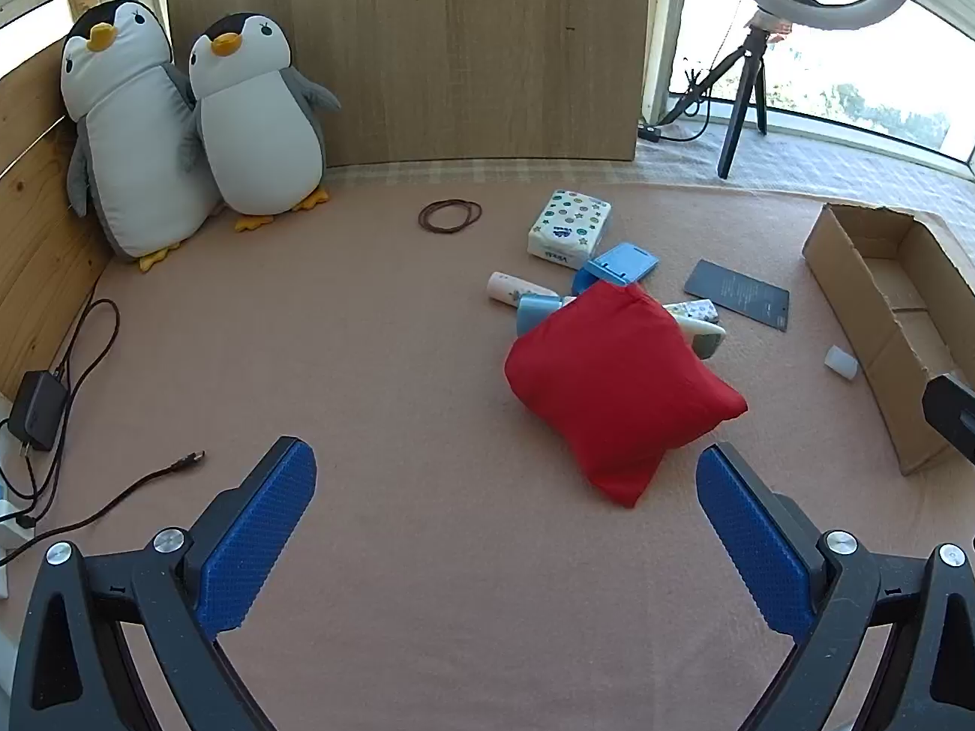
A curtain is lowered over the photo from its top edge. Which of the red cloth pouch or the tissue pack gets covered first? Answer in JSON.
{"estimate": "the tissue pack"}

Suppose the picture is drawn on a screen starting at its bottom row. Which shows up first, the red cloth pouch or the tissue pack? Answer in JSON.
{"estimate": "the red cloth pouch"}

